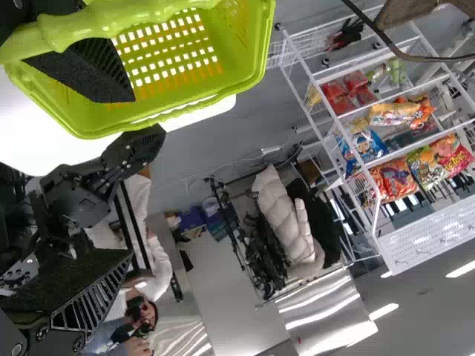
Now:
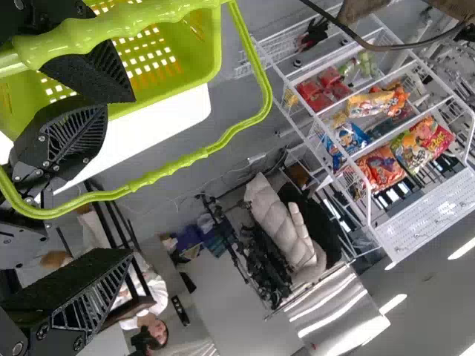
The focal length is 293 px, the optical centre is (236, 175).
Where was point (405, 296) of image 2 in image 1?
[397, 306]
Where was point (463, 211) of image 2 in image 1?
[469, 235]
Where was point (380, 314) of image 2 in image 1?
[369, 319]
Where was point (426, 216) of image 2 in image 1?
[432, 233]
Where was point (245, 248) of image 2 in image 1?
[246, 237]
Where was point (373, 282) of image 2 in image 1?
[367, 287]
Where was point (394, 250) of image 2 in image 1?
[394, 262]
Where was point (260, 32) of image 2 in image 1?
[294, 25]
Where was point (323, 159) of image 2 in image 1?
[337, 160]
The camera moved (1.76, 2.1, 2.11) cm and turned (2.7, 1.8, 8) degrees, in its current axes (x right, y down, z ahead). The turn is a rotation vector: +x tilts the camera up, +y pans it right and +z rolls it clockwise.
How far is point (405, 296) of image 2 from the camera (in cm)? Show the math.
Same point in image 1: (397, 306)
Lens distortion: small
Without the rotation = (397, 306) rotated by (-2.7, -1.8, -8) degrees = (406, 297)
Disparity in x = 406 − 405 = 1 px, too small to triangulate
Estimated depth ≈ 498.9 cm
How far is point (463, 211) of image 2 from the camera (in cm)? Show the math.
Same point in image 1: (469, 235)
Lens distortion: small
Without the rotation = (469, 235) rotated by (-2.7, -1.8, -8) degrees = (463, 216)
Disparity in y = 216 − 211 = 5 px, too small to triangulate
Estimated depth ≈ 152.7 cm
